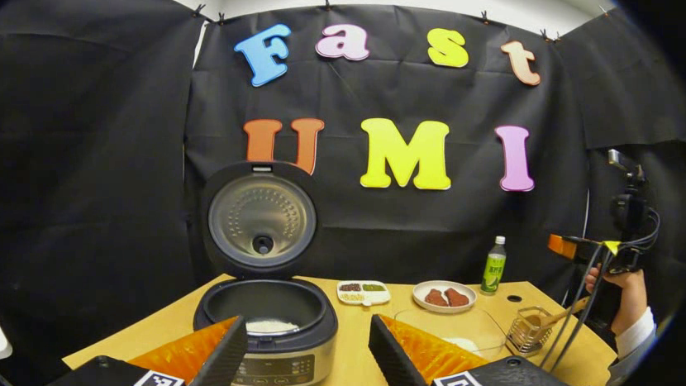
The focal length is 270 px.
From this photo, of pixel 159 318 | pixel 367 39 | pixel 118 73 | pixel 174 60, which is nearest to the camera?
pixel 159 318

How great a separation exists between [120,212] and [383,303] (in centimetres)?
94.4

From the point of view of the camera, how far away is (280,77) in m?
0.984

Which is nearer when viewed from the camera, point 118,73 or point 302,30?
point 118,73

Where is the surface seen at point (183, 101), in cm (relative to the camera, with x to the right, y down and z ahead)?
(-65.6, -45.1, 89.5)

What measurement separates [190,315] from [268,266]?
0.297 m

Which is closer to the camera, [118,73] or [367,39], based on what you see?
[118,73]

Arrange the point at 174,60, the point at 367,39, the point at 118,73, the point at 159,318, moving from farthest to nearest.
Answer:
the point at 367,39
the point at 174,60
the point at 118,73
the point at 159,318

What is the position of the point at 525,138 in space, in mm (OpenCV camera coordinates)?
(801, -278, 928)

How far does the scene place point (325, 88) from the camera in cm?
98.5

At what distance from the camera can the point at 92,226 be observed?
1.854ft

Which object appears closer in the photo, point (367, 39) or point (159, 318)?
point (159, 318)

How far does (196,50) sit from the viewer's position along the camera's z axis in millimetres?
941

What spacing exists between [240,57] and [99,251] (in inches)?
42.03

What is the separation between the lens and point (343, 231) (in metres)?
0.969

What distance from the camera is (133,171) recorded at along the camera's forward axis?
722 millimetres

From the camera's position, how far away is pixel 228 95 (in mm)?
965

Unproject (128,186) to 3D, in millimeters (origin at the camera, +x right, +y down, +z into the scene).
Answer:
(-751, -39, 704)

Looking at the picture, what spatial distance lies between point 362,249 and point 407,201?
26.4cm

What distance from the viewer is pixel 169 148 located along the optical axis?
861 millimetres

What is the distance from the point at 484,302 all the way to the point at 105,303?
1.296 meters

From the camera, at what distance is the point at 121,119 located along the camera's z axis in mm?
648

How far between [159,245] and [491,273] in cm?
119.7
